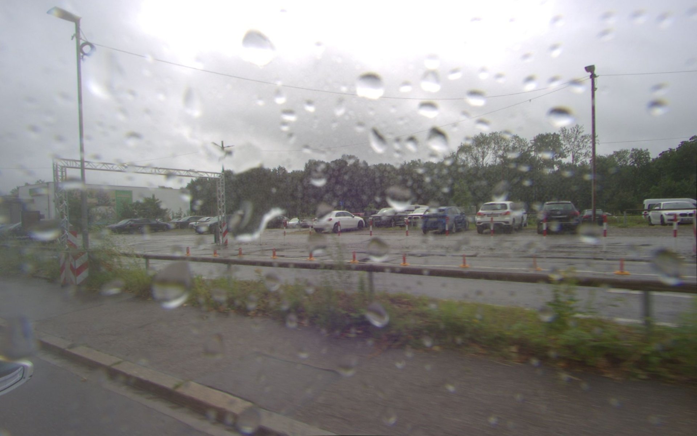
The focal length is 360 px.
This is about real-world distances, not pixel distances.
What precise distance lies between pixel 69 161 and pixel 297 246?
28.8 feet

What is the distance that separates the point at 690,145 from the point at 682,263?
9553 centimetres

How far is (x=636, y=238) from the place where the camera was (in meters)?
13.5

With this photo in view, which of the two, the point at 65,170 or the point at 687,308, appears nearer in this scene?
the point at 687,308

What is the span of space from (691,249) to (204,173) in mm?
18304

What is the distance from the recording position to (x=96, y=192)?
64948 millimetres

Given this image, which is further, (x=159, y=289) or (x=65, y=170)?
(x=65, y=170)

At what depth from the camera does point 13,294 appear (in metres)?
7.87

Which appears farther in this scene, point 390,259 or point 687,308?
point 390,259

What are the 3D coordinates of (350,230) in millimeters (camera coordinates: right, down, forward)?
(99, 396, 26820)

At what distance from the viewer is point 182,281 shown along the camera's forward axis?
789 cm

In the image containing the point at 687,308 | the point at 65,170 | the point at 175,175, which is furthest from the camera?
the point at 175,175

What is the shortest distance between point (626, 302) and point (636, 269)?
3160 mm

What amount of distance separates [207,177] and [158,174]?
2298 millimetres

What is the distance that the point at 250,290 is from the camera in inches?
262

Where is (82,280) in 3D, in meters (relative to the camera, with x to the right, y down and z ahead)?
(-6.35, 1.28, 8.49)

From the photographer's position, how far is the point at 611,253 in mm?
10058

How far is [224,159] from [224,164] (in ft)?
1.46

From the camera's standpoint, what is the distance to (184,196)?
79.9m

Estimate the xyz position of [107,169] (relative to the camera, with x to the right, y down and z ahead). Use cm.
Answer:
(-903, -199, 1332)

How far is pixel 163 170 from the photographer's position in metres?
15.3

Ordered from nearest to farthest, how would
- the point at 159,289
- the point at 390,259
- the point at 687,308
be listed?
the point at 687,308
the point at 159,289
the point at 390,259

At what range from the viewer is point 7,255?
40.9 feet
